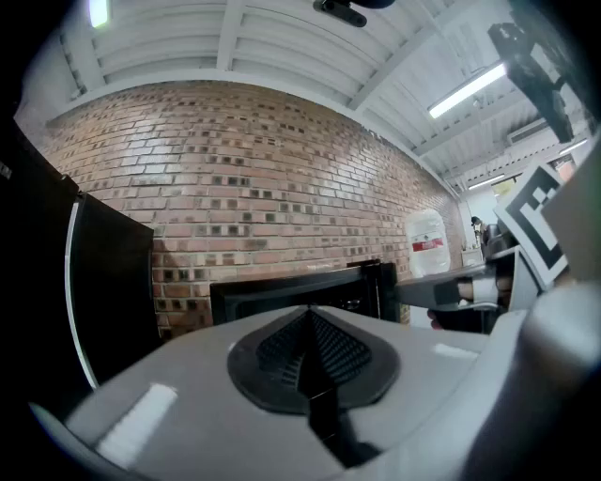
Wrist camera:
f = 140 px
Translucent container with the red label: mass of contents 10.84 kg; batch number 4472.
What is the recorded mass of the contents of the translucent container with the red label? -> 10.84 kg
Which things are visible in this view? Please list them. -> A brick wall, a white ceiling with lights, a pale surface, a black ridged object, dark panels, a translucent container with a red label and a black-and-white patterned board are visible.
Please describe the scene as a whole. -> The scene is an indoor space with a brick wall beneath a white, beamed ceiling fitted with bright lights. A pale surface fills the foreground, with a black ridged object in the middle and dark panels to the left. Towards the right are a translucent container with a red label and a board bearing a black-and-white square pattern.
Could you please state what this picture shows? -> The picture is a wide-angle view of an indoor room, with a black ridged object over a pale, smooth surface in front of a brick wall.
farther from camera: the point at [269, 253] or the point at [378, 192]? -> the point at [378, 192]
I'd like to know the distance between the point at [187, 150] and the point @ [282, 293]. Use mm. A rough figure will do. -> 830mm
I'd like the distance from the camera to the brick wall @ [244, 169]. Use mm. A rough figure will do. -> 650mm
Estimate how far from the lens the point @ [282, 293] is. Use mm. A rough figure will do. -> 244mm
